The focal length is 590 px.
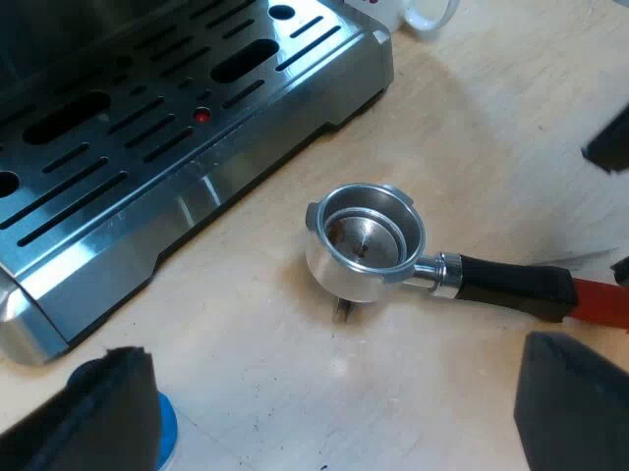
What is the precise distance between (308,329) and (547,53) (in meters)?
0.342

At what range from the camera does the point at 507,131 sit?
0.457m

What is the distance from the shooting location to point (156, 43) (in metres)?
0.393

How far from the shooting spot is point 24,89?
35.7cm

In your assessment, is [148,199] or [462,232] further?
[462,232]

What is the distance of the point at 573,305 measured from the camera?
13.44 inches

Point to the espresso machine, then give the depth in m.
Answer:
(147,147), 0.341 m

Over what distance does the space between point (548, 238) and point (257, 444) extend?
9.16 inches

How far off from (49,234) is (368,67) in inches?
9.42

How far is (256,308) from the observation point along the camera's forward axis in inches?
13.82

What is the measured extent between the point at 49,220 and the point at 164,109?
0.321 ft

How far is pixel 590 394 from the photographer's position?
0.304ft

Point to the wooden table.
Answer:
[472,128]

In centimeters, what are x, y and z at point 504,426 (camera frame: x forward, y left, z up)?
(32.3, -9.8, -9.5)

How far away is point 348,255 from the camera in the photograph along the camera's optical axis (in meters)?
0.323

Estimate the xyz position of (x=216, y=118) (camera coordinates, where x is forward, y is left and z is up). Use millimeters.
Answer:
(359, 64, 80)

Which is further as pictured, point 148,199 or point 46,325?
point 148,199

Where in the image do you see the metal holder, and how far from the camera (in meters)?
[364, 240], 0.332 meters

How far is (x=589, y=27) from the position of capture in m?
0.545
